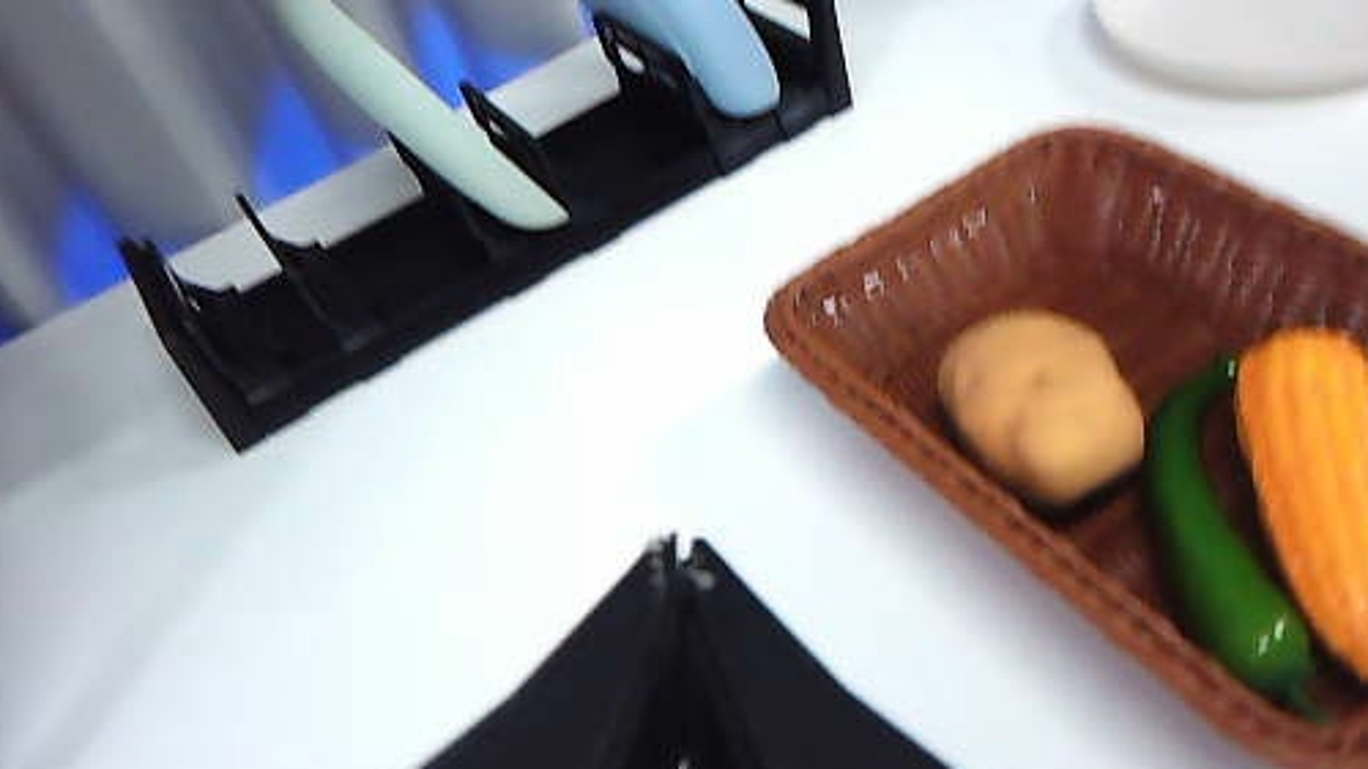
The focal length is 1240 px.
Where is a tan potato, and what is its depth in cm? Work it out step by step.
Position in the image: (1041, 400)
Edges: (987, 318), (1093, 494)
Size in pixels = √((1093 - 987)² + (494 - 318)²) = 205 px
Physical size ≈ 8.0 cm
Depth = focal length × physical size / size in pixels = 1240 × 8.0 / 205 = 48.4 cm
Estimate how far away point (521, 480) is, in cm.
57.7
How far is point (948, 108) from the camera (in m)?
0.715
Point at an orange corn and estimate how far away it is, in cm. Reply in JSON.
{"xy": [1336, 502], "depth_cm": 39.8}
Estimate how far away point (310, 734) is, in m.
0.500
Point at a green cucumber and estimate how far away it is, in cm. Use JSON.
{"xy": [1213, 554], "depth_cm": 41.0}
